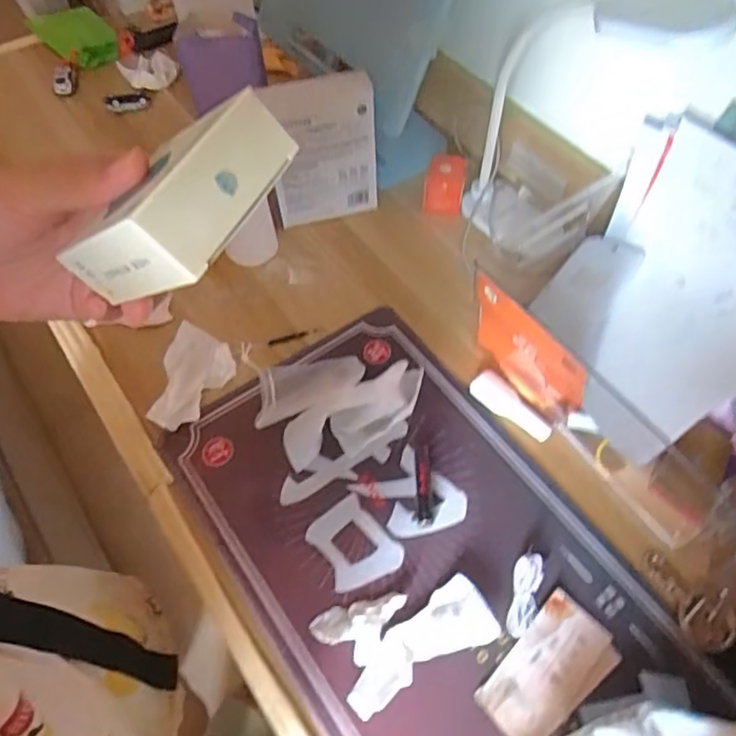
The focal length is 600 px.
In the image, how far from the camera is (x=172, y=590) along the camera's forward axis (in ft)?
3.831

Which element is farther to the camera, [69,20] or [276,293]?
[69,20]

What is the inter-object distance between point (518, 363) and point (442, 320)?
105 mm

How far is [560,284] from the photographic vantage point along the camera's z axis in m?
0.633

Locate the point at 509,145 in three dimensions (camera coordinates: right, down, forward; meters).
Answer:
(0.174, -0.273, 0.724)

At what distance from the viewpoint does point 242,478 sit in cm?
60.0

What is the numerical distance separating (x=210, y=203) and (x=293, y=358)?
0.475 meters

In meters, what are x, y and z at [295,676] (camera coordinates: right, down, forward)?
(-0.060, 0.255, 0.504)

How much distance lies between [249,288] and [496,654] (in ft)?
1.522

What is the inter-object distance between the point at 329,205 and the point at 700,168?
0.414 metres

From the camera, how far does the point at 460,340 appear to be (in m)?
0.672

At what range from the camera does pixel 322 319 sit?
0.681 metres

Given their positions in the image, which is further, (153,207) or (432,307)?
(432,307)

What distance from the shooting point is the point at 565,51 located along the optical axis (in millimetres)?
601

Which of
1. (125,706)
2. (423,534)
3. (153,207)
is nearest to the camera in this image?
(153,207)

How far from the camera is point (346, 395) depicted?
23.38 inches

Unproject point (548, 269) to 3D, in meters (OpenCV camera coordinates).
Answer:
(0.210, -0.115, 0.685)

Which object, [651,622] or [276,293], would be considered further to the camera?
[276,293]

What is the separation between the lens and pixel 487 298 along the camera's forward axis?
1.855 ft

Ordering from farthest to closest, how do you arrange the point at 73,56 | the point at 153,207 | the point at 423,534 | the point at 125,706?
1. the point at 73,56
2. the point at 423,534
3. the point at 125,706
4. the point at 153,207

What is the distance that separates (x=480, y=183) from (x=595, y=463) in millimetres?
379

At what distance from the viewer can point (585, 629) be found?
0.508m

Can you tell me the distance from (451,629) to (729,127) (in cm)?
50.0
